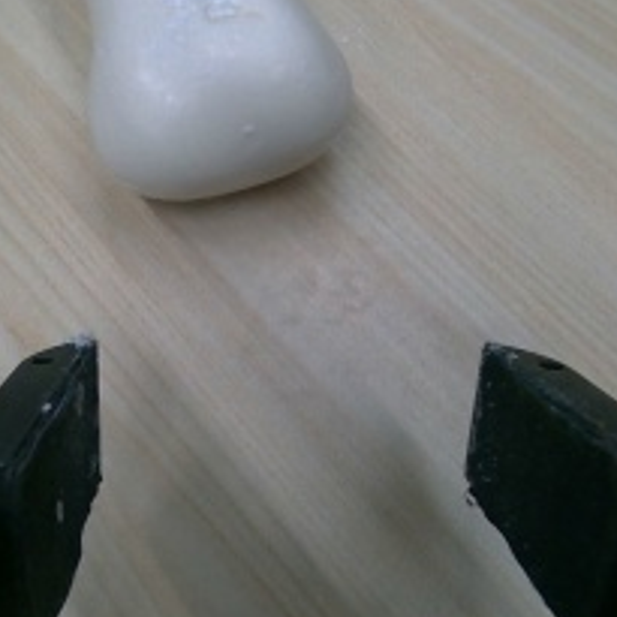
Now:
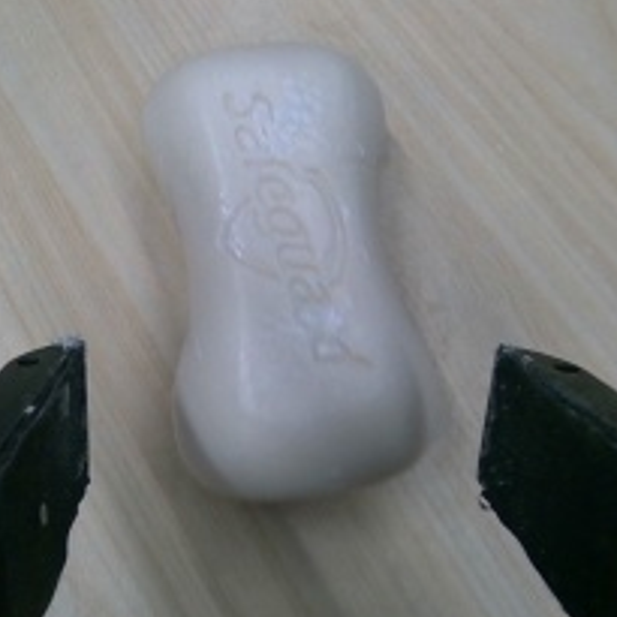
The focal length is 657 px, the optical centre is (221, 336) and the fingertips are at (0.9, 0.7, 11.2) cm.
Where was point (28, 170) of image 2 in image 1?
out of view
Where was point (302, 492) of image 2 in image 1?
[210, 169]
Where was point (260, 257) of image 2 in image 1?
out of view
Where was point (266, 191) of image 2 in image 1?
out of view
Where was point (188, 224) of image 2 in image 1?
out of view
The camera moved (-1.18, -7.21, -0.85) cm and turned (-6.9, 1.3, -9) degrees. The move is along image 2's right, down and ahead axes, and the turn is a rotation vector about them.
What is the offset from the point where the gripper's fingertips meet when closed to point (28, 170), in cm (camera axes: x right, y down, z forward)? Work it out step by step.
Match in image 1: out of view, so can't triangulate
Depth ≈ 15.4 cm
Right of the camera = (x - centre x) · depth / focal length = (28 - 221) · 15.4 / 657 = -4.5 cm
Down from the camera = (y - centre y) · depth / focal length = (170 - 336) · 15.4 / 657 = -3.9 cm
From the fingertips = (right, down, depth) - fingertips = (-4.5, -3.9, 15.4) - (0.9, 0.7, 11.2) = (-5.4, -4.6, 4.2) cm
Is that point where the fingertips would close? no
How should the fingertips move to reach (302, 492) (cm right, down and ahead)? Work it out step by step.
Match in image 1: (210, 169)
Lens distortion: small
With the camera's turn undone = (210, 169) rotated by (6.9, -1.3, 9) degrees = (228, 81)
Shift in y = 81 - 492 = -411 px
Pixels from centre = 81 - 336 = -255 px
Depth = (focal length · move down - pixels from centre · move ahead) / shift = (657 · (-7.21) - (-255) · (-0.85)) / (-411) = (-4736.97 - 216.75) / (-411) = -4953.72 / (-411) = 12.1 cm
Right of the camera = (x - centre x) · depth / focal length = (302 - 221) · 12.1 / 657 = 1.5 cm
Down from the camera = (y - centre y) · depth / focal length = (492 - 336) · 12.1 / 657 = 2.9 cm
From the fingertips = (right, down, depth) - fingertips = (1.5, 2.9, 12.1) - (0.9, 0.7, 11.2) = (0.6, 2.2, 0.9) cm
Is that point where the fingertips would close? no
